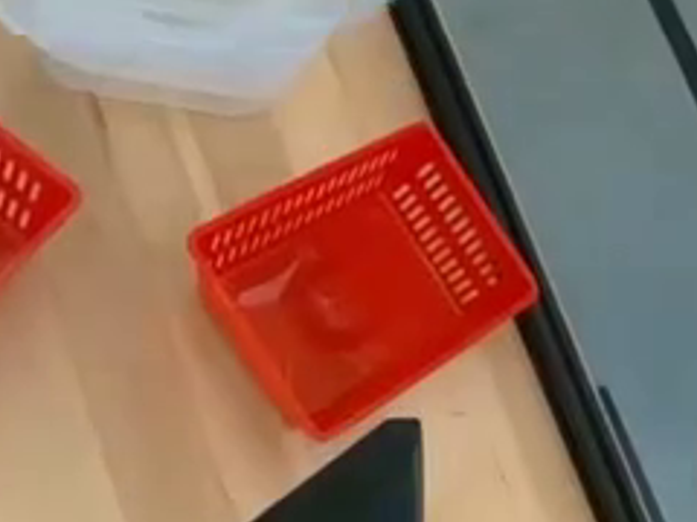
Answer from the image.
Prompt: Of point (175, 15) and point (559, 169), which sits deeper in the scene?
Response: point (559, 169)

Prompt: What depth does the camera see point (306, 462) at in cm? Leave out the unit.
Response: 48.9

Prompt: From where this photo was taken, how far away is point (79, 514) in cm? Leave out the unit.
Response: 44.3

Prompt: the camera and point (384, 198) less than 86 cm apart? Return a boolean.
Response: true

Prompt: Measure point (559, 169) to point (509, 375), straight line. Use cm. Leave out the unit.
Response: 125.4

